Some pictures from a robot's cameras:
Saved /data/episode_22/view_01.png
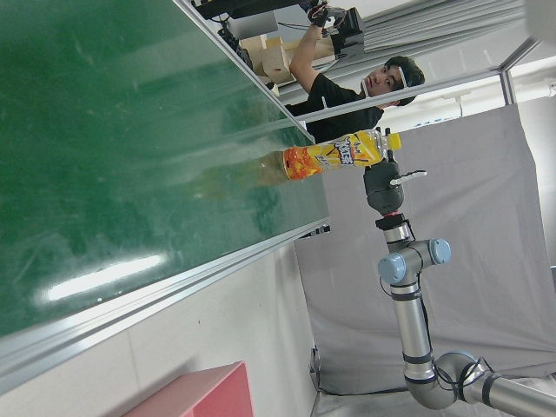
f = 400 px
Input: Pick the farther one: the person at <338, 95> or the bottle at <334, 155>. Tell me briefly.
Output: The person, I'd say.
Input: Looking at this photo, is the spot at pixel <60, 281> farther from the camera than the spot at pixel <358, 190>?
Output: nope
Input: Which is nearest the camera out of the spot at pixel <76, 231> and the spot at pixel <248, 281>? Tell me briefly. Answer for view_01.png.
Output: The spot at pixel <76, 231> sits closer.
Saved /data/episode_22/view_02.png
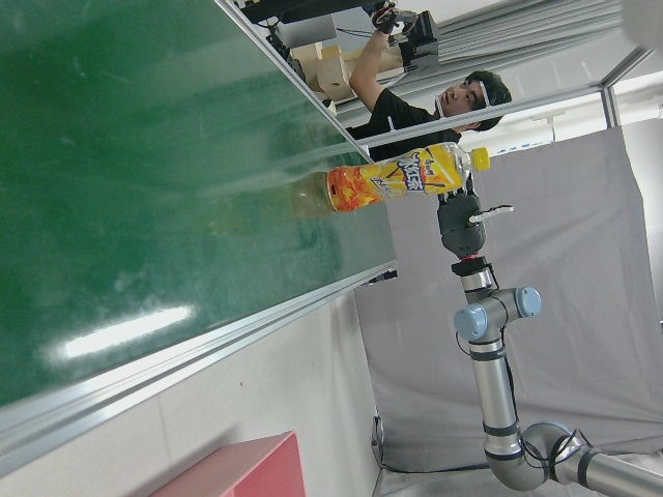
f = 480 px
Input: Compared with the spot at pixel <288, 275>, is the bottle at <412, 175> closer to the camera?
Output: nope
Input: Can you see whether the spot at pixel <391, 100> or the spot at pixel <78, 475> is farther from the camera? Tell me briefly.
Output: The spot at pixel <391, 100>, it's more distant.
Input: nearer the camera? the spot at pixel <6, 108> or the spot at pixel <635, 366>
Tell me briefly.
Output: The spot at pixel <6, 108>, I think.
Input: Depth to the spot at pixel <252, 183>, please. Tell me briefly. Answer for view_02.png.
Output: Roughly 15.2 inches.
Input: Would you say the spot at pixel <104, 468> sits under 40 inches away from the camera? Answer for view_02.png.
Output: yep
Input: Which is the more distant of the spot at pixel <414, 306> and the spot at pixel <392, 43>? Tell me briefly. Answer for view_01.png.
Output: It would be the spot at pixel <392, 43>.
